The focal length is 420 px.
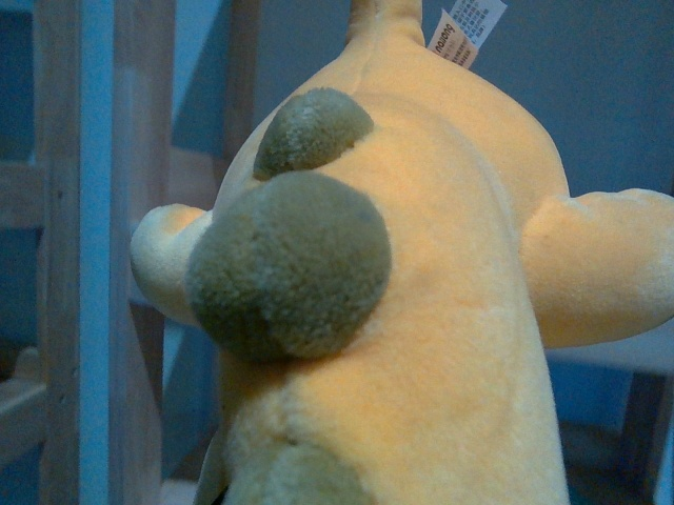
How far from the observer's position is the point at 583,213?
0.391 ft

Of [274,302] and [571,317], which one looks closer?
[274,302]

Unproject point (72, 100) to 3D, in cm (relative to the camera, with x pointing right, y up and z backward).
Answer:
(-39.6, 23.5, -62.1)

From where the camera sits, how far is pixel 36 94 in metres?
0.569

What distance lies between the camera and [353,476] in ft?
0.212

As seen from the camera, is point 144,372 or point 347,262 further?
point 144,372

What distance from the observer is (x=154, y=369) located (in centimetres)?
41.0

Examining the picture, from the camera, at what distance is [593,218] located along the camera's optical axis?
118mm

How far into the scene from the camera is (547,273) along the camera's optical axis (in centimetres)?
11.3

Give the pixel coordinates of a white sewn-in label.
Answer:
(466,29)

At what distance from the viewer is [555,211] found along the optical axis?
118 millimetres

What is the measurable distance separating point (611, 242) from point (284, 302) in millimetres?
99

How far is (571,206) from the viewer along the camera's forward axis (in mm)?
121

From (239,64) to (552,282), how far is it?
0.558m

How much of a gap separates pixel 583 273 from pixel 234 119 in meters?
0.536

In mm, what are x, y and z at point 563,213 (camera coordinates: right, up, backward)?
(64, 13, -118)

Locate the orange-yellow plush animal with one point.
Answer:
(421,316)

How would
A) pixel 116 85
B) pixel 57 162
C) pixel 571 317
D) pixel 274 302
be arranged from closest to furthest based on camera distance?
pixel 274 302, pixel 571 317, pixel 116 85, pixel 57 162
